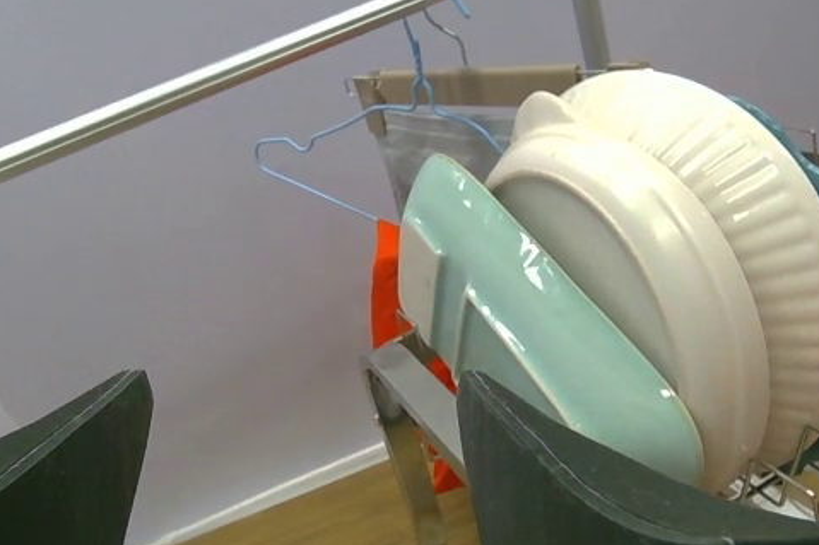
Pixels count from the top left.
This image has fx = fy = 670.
- If the end effector travels 0.06 m straight along where it's pointed, does it stop short of the white plate at (611, 216)?
a: No
b: Yes
- b
- left or right of the jaws: the white plate at (611, 216)
a: left
b: right
- b
